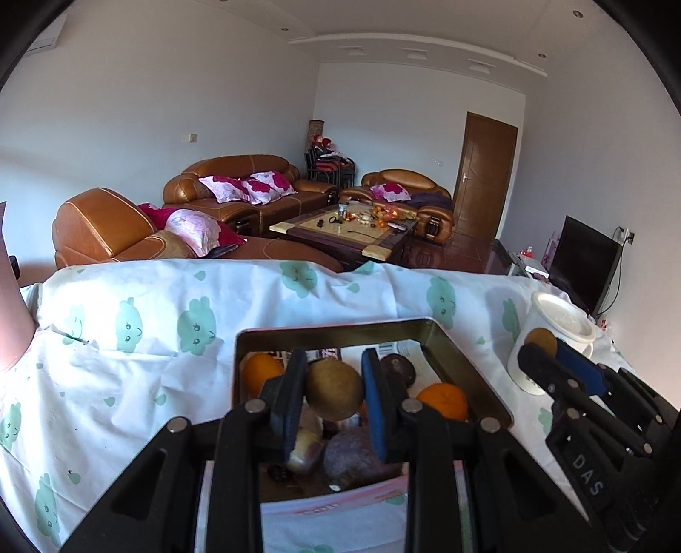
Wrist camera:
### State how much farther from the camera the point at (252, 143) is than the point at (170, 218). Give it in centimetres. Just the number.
179.4

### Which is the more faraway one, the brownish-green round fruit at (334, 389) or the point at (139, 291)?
point at (139, 291)

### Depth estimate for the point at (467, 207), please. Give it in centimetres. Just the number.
370.5

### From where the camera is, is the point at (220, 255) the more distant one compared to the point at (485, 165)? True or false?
False.

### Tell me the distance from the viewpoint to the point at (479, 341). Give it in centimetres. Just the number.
29.0

